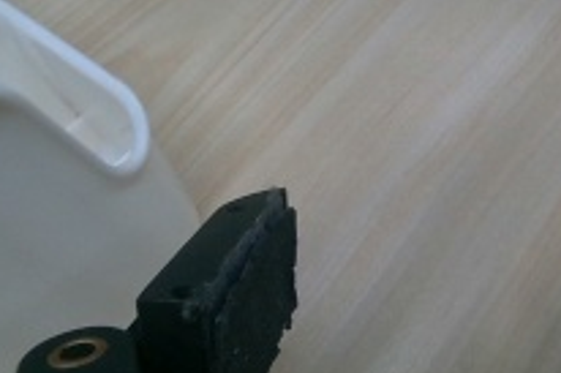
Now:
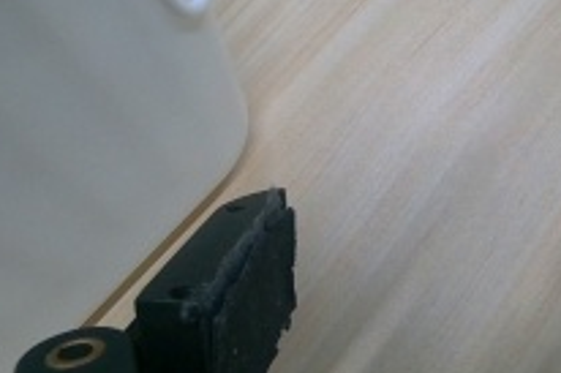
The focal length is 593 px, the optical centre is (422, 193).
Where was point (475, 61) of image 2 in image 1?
[439, 127]
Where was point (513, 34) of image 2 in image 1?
[475, 100]
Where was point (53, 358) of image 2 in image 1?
on the gripper
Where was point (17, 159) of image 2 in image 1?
[9, 244]
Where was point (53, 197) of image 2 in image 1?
[41, 274]
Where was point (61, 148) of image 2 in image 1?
[49, 231]
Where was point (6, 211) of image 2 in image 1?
out of view
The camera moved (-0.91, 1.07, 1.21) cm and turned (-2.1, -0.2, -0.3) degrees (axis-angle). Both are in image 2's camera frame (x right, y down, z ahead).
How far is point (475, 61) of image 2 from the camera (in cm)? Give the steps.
Same point in image 1: (439, 127)
Lens distortion: small
With the camera's turn undone = (439, 127) rotated by (2.1, 0.2, 0.3) degrees = (442, 105)
Disparity in y = 105 - 61 = 44 px
Pixels from centre = 105 - 193 = -88 px
Depth = (focal length * move down - pixels from centre * move ahead) / disparity = (593 * 1.07 - (-88) * 1.21) / 44 = (634.51 - (-106.48)) / 44 = 740.99 / 44 = 16.8 cm
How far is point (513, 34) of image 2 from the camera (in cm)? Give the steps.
Same point in image 1: (475, 100)
Lens distortion: small
With the camera's turn undone = (475, 100) rotated by (2.1, 0.2, 0.3) degrees = (478, 78)
Disparity in y = 78 - 34 = 44 px
Pixels from centre = 78 - 193 = -115 px
Depth = (focal length * move down - pixels from centre * move ahead) / disparity = (593 * 1.07 - (-115) * 1.21) / 44 = (634.51 - (-139.15)) / 44 = 773.66 / 44 = 17.6 cm
